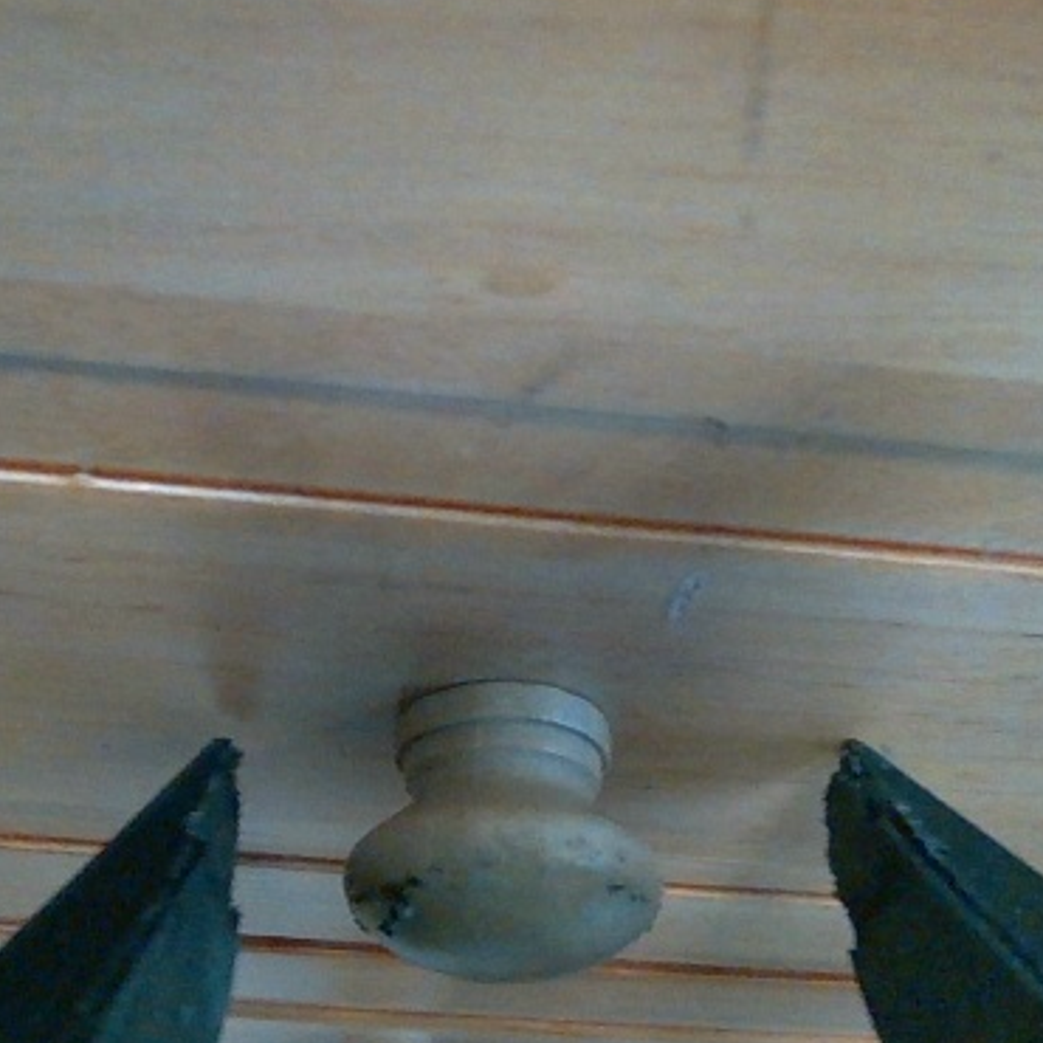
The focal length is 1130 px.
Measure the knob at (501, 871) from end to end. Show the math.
Real span ≈ 2.4 cm
Endpoints: (501, 680), (501, 982)
Span in the image = 982 − 680 = 302 px
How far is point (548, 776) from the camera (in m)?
0.09
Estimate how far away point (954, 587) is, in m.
0.08
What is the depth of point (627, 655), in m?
0.09
